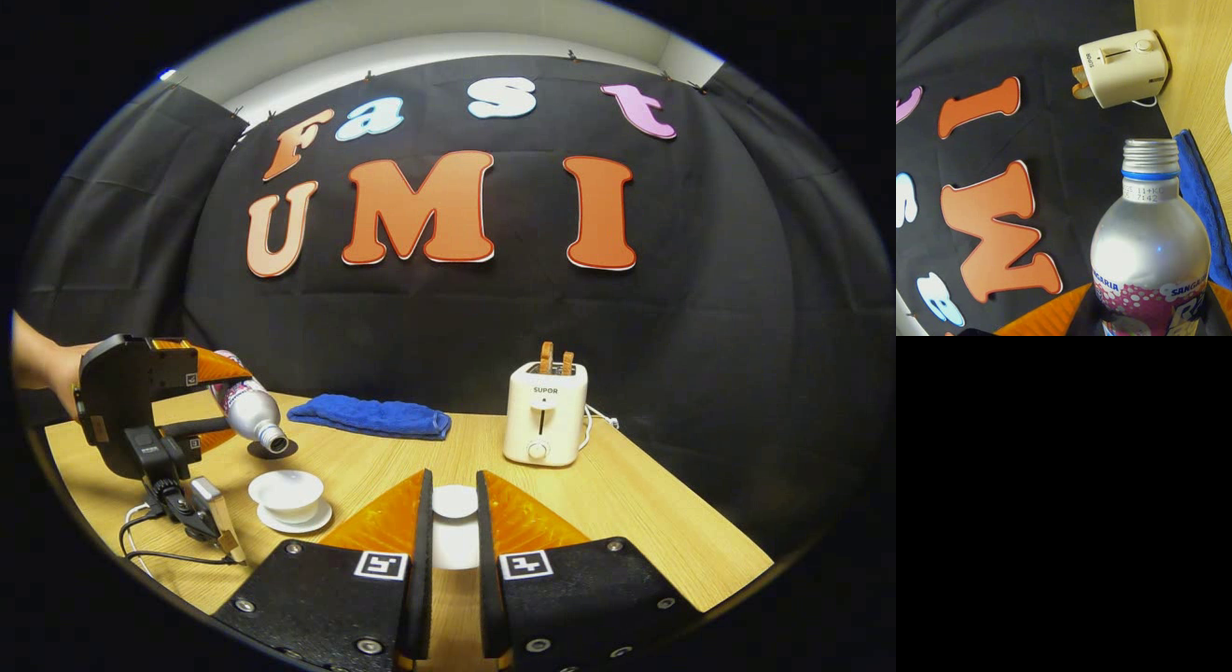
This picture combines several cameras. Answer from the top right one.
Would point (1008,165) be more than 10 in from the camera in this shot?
Yes.
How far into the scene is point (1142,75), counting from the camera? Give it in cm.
39.3
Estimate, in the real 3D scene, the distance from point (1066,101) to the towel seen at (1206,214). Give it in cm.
45.1
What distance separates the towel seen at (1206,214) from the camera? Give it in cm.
33.1
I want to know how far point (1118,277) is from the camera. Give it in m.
0.084
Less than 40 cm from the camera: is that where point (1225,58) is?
Yes.
